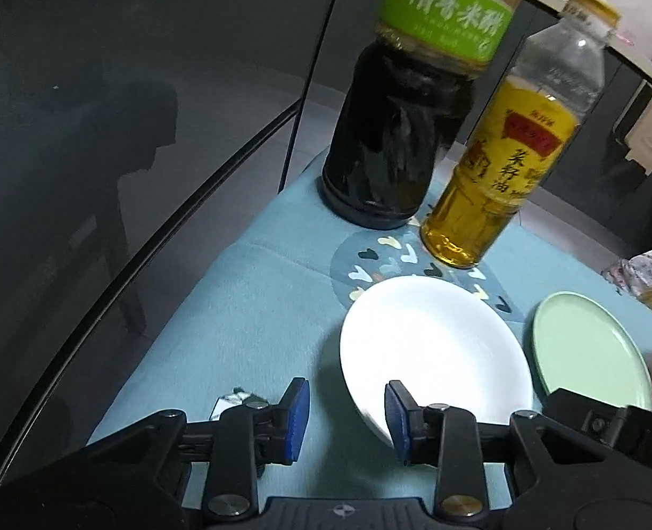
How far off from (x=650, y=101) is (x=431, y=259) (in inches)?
49.70

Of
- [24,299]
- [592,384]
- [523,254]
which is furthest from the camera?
[523,254]

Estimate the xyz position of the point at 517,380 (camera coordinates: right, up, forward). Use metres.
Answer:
(0.099, -0.059, 0.184)

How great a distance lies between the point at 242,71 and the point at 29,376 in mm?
350

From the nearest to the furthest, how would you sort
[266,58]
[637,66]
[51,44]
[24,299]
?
[51,44]
[24,299]
[266,58]
[637,66]

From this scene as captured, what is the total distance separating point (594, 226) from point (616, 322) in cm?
137.0

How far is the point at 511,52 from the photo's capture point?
1089mm

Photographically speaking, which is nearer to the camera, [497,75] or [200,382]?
[200,382]

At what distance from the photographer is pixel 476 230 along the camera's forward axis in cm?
26.7

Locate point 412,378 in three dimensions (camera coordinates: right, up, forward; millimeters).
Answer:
(44, -57, 193)

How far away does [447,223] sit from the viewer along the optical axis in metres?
0.28

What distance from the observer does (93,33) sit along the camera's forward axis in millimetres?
173

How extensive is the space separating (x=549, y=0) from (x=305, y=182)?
1.21 m

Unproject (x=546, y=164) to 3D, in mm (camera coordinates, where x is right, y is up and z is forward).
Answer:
(137, 66, 219)

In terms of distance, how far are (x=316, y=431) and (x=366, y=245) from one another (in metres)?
0.14

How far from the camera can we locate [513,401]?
0.18 metres

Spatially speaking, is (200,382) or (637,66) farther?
(637,66)

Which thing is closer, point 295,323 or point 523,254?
point 295,323

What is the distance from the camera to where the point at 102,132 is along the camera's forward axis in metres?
0.23

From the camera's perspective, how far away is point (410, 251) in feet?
0.95

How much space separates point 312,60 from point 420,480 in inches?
23.05

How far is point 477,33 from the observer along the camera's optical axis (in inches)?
7.05

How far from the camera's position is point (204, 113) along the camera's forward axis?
0.35m
